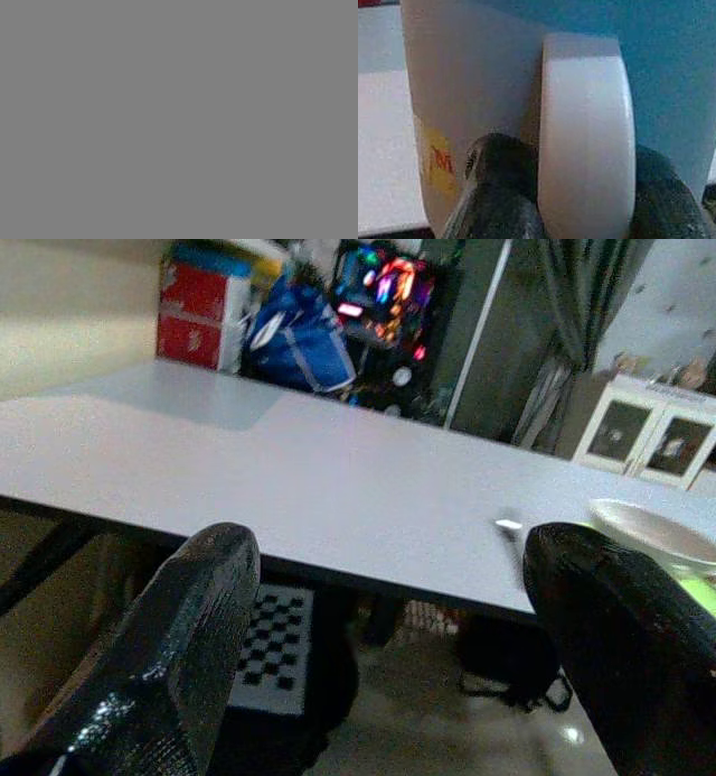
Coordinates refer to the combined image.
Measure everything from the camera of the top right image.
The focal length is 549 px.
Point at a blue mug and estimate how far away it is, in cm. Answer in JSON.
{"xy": [581, 48], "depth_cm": 8.2}
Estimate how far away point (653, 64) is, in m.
0.093
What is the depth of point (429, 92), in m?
0.113
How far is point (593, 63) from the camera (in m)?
0.079
